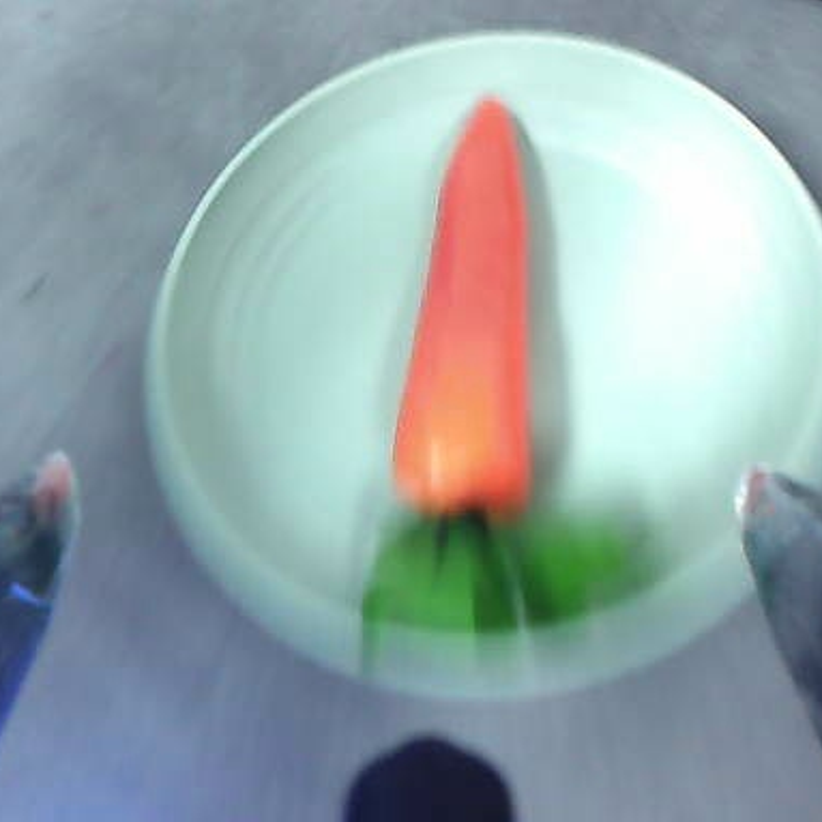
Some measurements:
To reach the carrot, the hand has to go right.
To reach the plate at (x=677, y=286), the hand has to go right.
Moving straight along its axis, the tool tip reaches the level of the plate after 0.16 m.
In the pointing direction, the distance still to close between the jaws and the carrot is 0.13 m.
